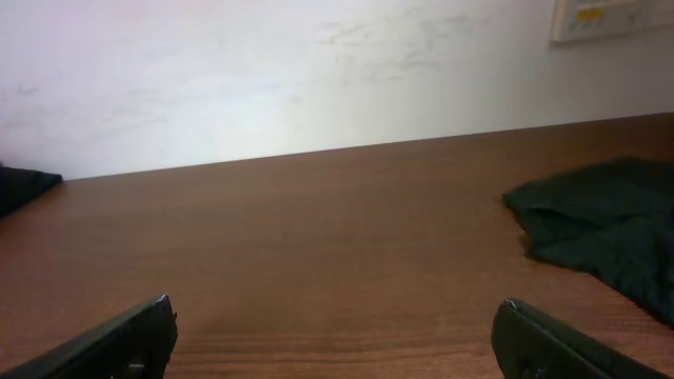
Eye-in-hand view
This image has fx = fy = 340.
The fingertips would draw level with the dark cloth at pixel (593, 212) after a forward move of 26.0 centimetres.
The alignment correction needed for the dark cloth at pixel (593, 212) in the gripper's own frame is 28.5 centimetres to the right and 10.8 centimetres down.
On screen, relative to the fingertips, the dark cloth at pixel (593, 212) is higher.
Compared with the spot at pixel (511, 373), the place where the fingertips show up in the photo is higher.
